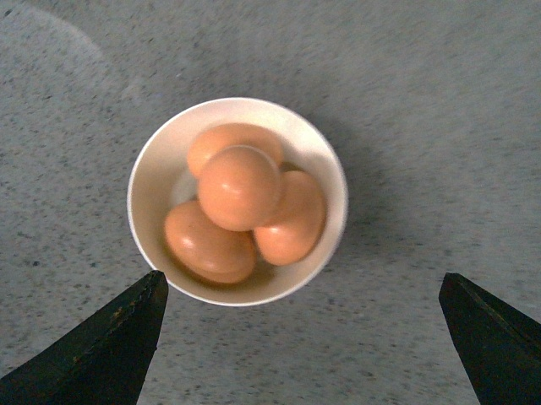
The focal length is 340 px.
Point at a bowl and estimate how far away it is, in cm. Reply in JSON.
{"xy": [162, 183], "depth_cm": 20.4}
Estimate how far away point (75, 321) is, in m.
0.203
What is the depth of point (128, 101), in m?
0.247
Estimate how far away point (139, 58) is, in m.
0.259
